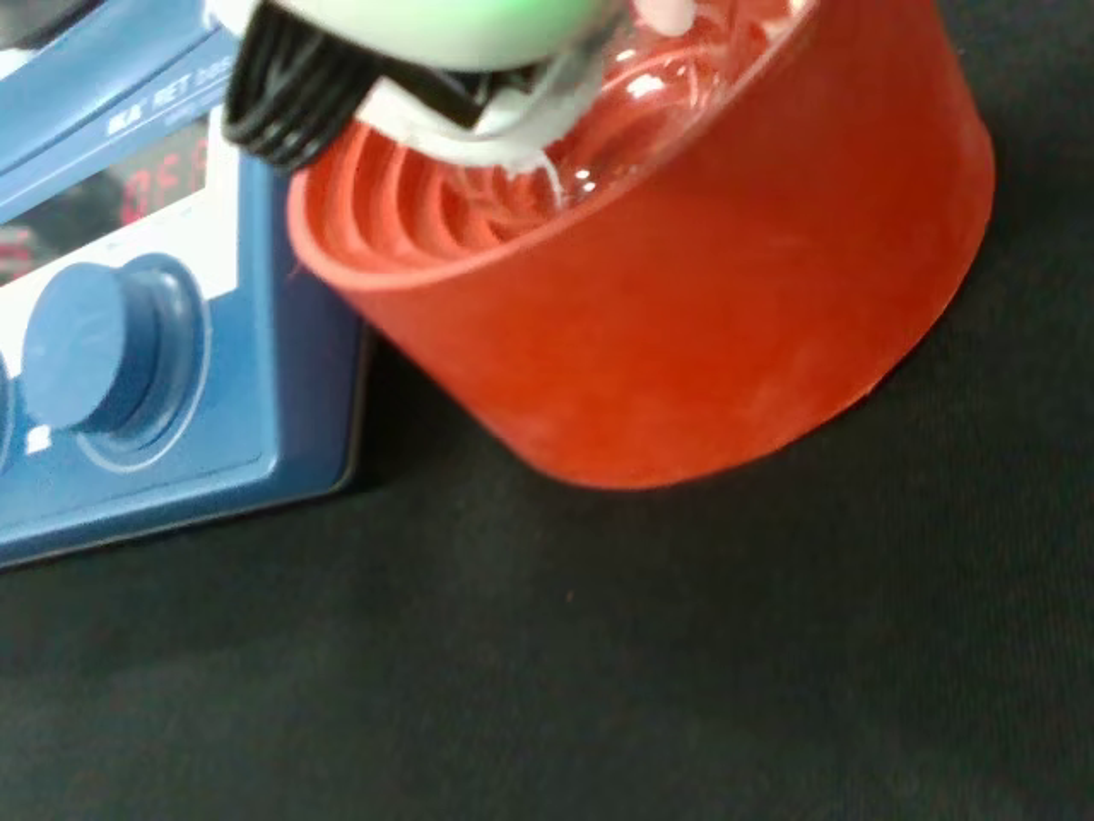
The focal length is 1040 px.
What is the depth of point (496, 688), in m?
0.148
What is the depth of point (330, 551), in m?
0.184
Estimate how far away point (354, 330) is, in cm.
18.6
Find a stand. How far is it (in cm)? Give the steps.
Pixel: (718, 327)
Endpoints: (403, 348), (987, 130)
Size in pixels = √((987 − 403)² + (348 − 130)²) = 623 px
Physical size ≈ 8.0 cm
Depth = focal length × physical size / size in pixels = 1040 × 8.0 / 623 = 13.4 cm
